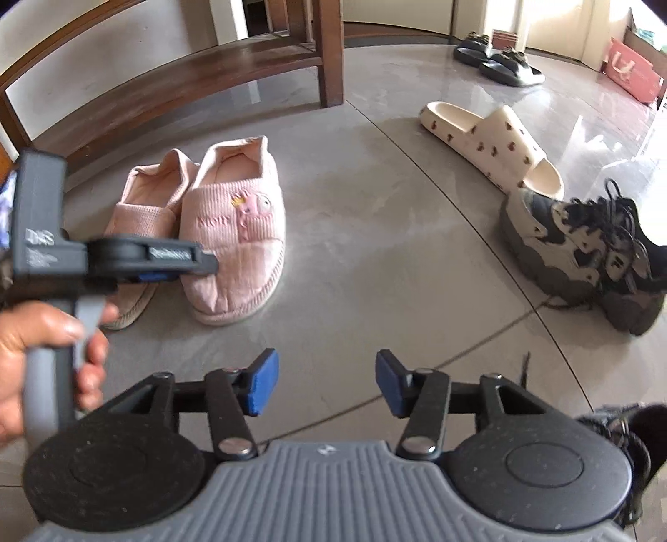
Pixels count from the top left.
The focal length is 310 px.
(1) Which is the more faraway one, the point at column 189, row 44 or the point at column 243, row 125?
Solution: the point at column 189, row 44
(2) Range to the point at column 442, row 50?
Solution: 704 millimetres
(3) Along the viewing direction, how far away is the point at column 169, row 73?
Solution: 447 millimetres
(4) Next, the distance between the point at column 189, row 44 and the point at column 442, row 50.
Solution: 715 millimetres
